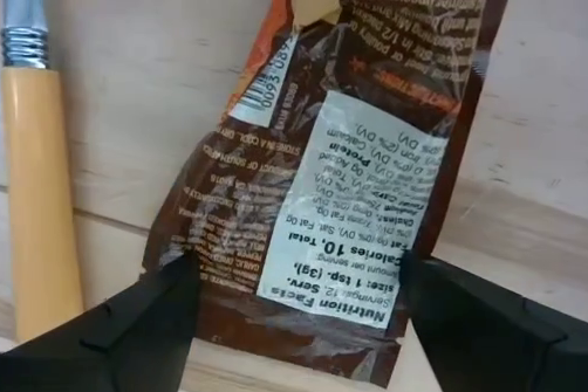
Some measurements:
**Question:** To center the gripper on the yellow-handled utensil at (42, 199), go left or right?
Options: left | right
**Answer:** left

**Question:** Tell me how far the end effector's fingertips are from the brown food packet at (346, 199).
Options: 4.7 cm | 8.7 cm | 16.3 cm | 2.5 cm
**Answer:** 2.5 cm

